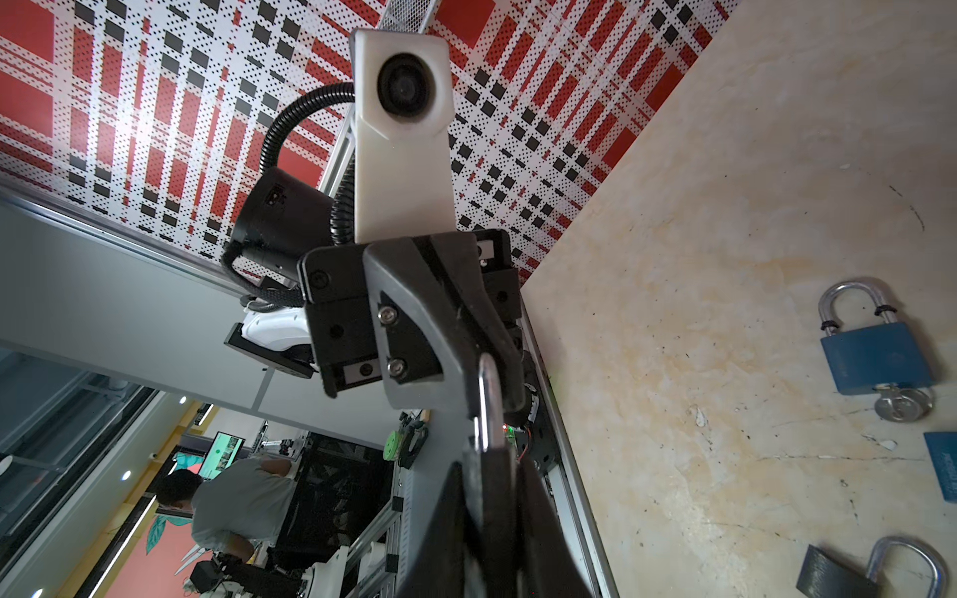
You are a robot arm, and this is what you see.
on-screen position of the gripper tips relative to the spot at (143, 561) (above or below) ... Above.
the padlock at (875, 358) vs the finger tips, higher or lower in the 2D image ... Higher.
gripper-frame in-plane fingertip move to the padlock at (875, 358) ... Right 27cm; down 5cm.
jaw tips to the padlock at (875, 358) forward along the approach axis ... 12cm.
